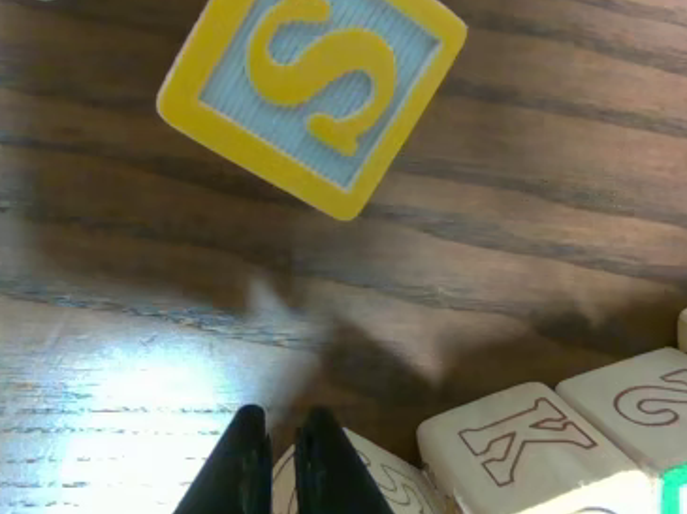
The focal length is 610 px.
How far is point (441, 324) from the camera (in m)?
0.122
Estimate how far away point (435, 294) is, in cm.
12.0
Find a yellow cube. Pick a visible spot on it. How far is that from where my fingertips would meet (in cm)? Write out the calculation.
Where the fingertips would meet: at (271, 441), depth ≈ 9.5 cm
Yellow cube: at (324, 44), depth ≈ 7.4 cm
Forward = object depth − fingertip depth = 7.4 − 9.5 = -2.1 cm
Right of the fingertips ≈ 0.7 cm
Down from the fingertips ≈ -5.6 cm
Straight-line distance = √(forward² + right² + down²) = √((-2.1)² + 0.7² + (-5.6)²) = 6.0 cm
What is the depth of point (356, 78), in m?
0.076
